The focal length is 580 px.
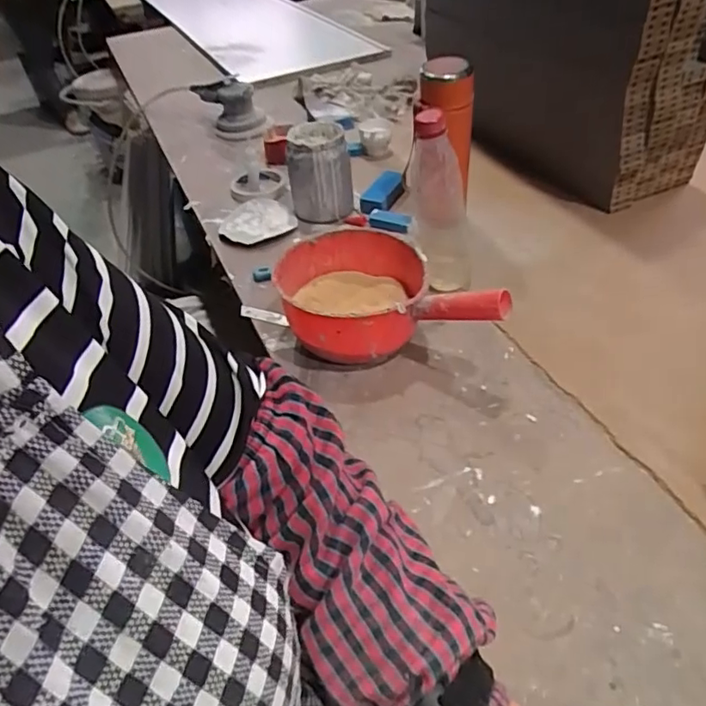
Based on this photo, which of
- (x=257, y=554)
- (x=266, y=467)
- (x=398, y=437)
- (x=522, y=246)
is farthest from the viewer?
(x=522, y=246)

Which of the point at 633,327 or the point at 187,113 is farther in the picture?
the point at 187,113

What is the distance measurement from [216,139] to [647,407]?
3.098 feet

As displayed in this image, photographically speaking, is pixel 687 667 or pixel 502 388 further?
pixel 502 388

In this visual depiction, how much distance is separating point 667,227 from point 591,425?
395 mm

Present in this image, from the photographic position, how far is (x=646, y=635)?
42.7cm

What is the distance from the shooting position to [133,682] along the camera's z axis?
0.562 ft

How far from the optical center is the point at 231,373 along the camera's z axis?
29.8 centimetres

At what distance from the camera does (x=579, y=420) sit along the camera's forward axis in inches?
22.65

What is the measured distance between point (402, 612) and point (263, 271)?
0.56 meters

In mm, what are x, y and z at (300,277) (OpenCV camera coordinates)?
(-63, -91, 701)

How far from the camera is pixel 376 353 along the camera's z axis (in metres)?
0.62

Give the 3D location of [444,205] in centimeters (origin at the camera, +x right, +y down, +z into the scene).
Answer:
(10.6, -17.1, 67.7)

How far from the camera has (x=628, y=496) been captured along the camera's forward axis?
511 millimetres

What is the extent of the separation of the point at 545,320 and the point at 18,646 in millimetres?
644

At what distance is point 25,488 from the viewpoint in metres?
0.17

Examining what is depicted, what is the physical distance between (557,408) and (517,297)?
7.18 inches

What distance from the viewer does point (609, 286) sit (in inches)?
28.42

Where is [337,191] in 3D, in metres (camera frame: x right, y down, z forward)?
(-0.023, -0.238, 0.857)

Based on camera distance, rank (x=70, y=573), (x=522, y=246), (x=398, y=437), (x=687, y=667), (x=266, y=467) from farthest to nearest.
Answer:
(x=522, y=246) > (x=398, y=437) > (x=687, y=667) > (x=266, y=467) > (x=70, y=573)

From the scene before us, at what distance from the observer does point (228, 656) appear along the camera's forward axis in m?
0.19

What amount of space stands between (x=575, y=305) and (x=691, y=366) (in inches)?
5.93

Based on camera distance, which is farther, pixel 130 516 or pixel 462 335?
pixel 462 335
